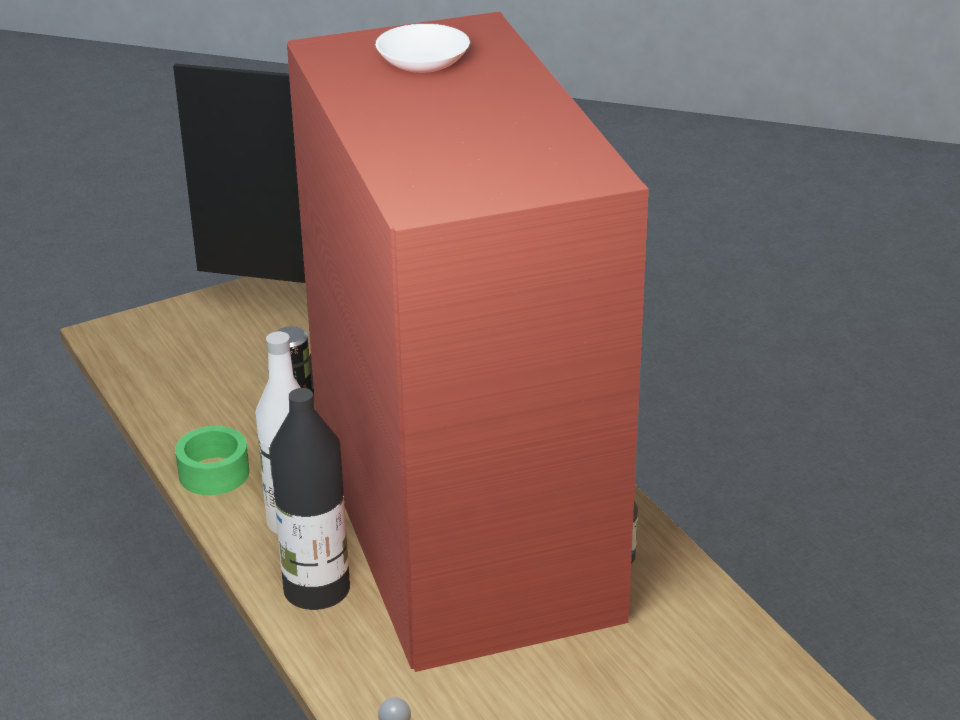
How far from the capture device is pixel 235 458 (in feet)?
8.199

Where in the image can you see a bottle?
(309, 507)

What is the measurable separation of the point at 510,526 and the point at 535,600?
131 millimetres

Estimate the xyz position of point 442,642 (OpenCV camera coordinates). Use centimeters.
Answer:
(-4.6, 35.0, 219.5)

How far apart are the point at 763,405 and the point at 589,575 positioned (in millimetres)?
2029

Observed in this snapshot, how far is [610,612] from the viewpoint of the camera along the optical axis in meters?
2.258

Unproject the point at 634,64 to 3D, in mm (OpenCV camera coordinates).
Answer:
(473, -904, 5425)

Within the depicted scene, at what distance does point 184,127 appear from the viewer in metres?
2.593

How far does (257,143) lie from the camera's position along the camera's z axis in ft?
8.464

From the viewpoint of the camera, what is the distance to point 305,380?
2.630m

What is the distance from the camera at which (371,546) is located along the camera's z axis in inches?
91.68

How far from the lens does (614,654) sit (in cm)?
223.0

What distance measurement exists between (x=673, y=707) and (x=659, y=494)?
5.739 feet

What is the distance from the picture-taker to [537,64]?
219.7cm

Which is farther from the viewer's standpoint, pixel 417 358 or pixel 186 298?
pixel 186 298

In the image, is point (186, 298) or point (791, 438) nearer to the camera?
point (186, 298)

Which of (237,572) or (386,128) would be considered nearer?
(386,128)

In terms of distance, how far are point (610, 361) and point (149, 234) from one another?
304.1 cm
